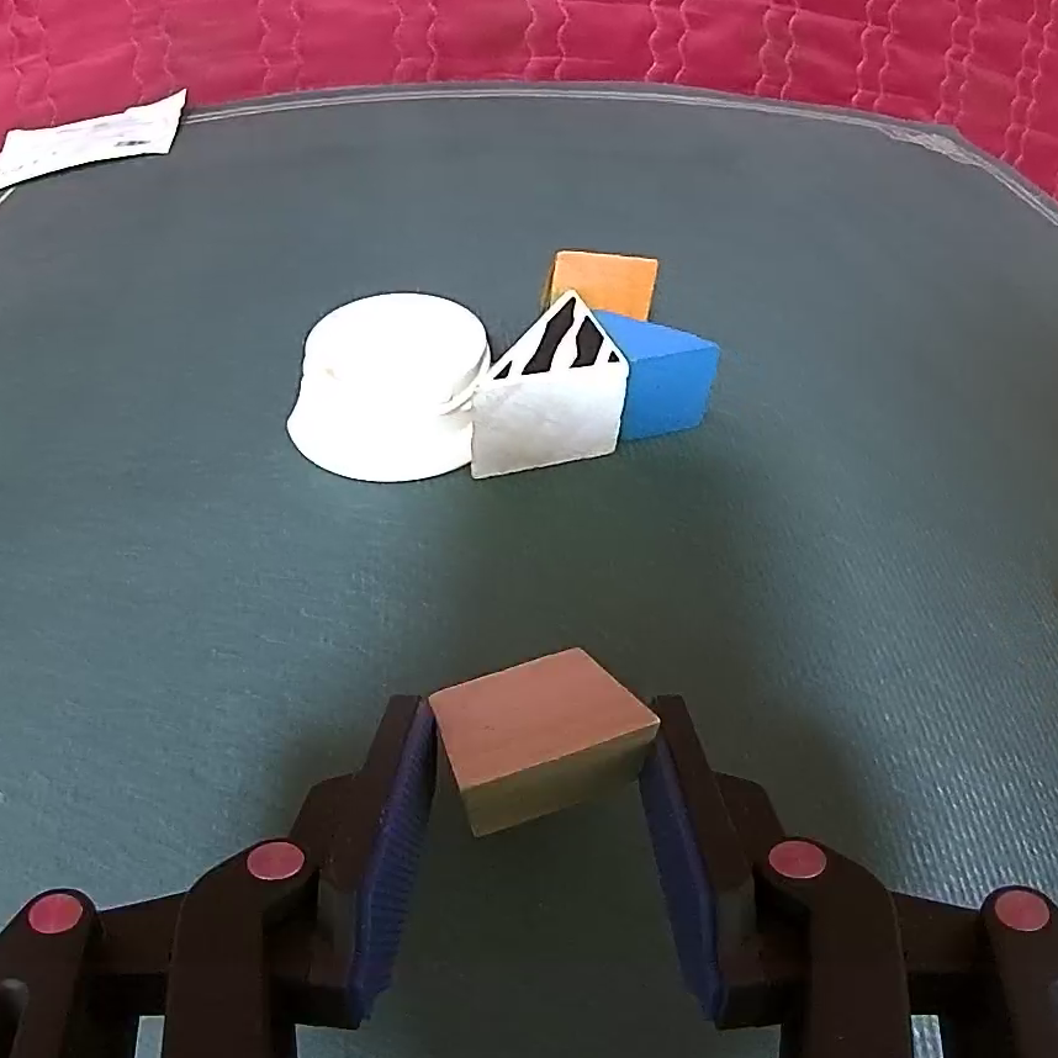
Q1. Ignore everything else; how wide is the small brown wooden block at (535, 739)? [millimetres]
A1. 30

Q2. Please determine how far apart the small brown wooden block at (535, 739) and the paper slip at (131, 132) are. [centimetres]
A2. 48.0

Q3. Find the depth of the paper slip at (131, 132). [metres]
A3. 0.392

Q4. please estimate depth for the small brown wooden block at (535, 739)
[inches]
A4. 4.3

